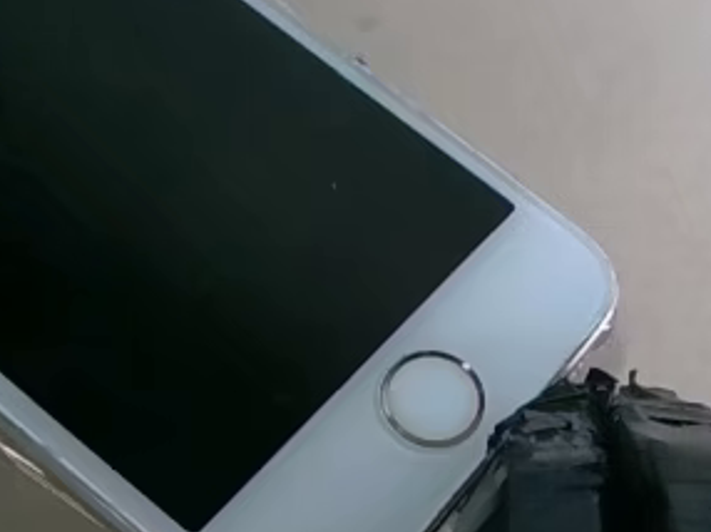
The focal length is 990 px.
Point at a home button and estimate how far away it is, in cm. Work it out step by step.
Location: (431, 394)
Endpoints: (381, 400), (483, 400)
Size in pixels = 483 - 381 = 102 px
Real size ~ 1.1 cm
Distance = focal length * real size / size in pixels = 990 * 1.1 / 102 = 10.7 cm
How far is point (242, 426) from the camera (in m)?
0.098
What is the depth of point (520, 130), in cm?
12.4
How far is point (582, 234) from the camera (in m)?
0.117
